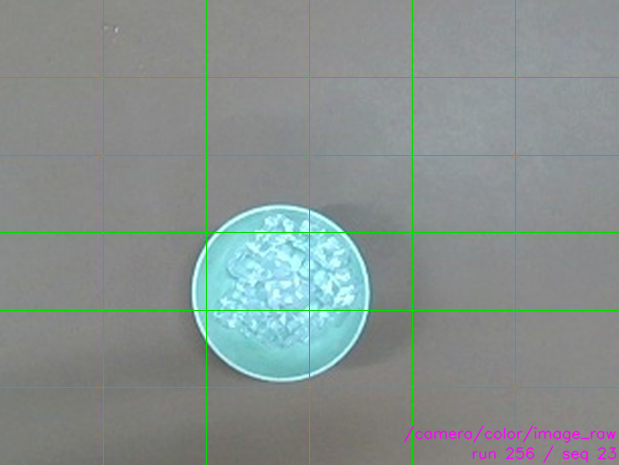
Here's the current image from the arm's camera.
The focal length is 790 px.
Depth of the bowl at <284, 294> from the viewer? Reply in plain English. As far as I can tell, the bowl at <284, 294> is 620 mm from the camera.
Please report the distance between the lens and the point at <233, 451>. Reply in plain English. Relative to the camera, the point at <233, 451> sits at a depth of 656 mm.
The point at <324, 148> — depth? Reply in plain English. The scene depth at the point at <324, 148> is 641 mm.
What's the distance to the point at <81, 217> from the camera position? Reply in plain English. The scene depth at the point at <81, 217> is 663 mm.
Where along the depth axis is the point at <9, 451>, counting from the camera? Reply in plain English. Measured from the camera, the point at <9, 451> is 675 mm away.
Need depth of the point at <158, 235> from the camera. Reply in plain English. The distance from the camera to the point at <158, 235> is 657 mm.
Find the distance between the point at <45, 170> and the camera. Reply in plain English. The point at <45, 170> sits 664 mm from the camera.
